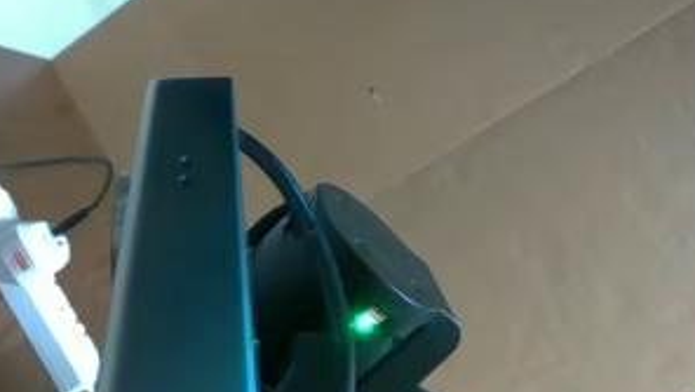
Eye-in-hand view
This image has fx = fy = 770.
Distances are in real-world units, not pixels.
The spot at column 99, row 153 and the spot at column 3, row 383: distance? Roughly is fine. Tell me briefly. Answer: The distance is about 546mm.
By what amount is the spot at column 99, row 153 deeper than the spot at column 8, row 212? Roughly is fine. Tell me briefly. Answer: The spot at column 99, row 153 is farther by 410mm.
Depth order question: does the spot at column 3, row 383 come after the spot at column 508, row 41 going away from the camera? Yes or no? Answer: No
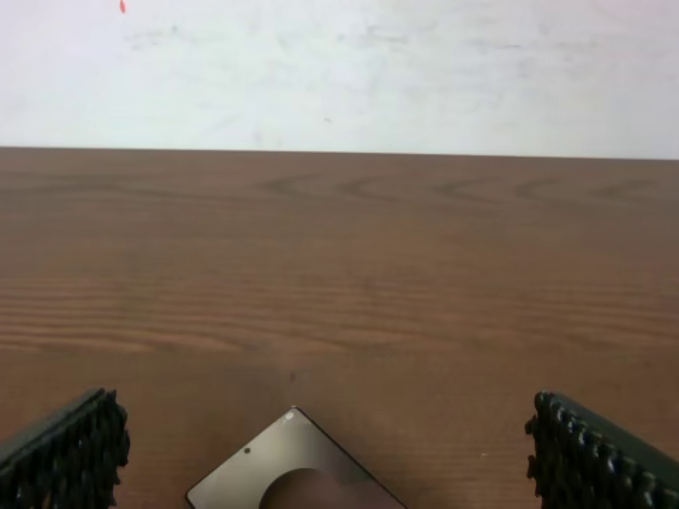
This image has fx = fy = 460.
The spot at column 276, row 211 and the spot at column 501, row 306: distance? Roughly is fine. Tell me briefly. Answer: The distance is about 240mm.
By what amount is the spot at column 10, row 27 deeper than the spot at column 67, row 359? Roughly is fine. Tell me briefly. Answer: The spot at column 10, row 27 is farther by 199mm.
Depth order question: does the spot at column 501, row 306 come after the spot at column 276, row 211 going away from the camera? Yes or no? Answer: No
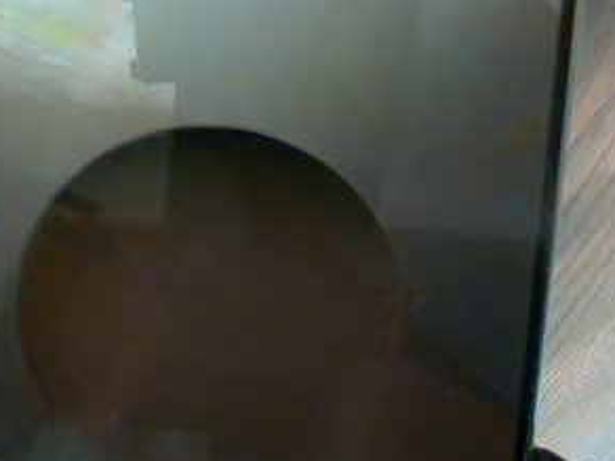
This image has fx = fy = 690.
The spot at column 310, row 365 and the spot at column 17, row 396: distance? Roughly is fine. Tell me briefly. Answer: The distance is about 37mm.
